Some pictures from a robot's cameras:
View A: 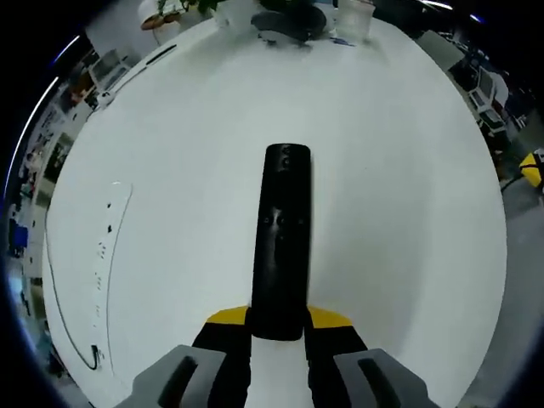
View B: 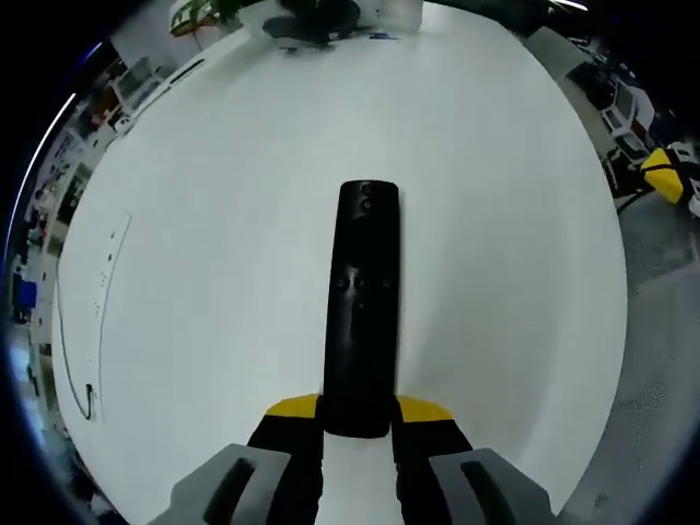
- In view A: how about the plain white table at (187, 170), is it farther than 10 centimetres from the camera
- yep
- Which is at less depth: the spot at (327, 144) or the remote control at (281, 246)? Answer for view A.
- the remote control at (281, 246)
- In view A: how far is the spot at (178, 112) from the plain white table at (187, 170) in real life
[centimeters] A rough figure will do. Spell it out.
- eleven centimetres
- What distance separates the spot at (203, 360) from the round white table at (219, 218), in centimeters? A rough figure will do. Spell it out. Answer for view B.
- eleven centimetres
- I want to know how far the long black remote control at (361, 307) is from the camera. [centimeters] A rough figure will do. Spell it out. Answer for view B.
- eleven centimetres
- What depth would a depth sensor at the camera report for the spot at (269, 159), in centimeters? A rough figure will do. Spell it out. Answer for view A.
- thirteen centimetres
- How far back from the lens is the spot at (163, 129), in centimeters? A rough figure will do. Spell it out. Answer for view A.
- eighteen centimetres
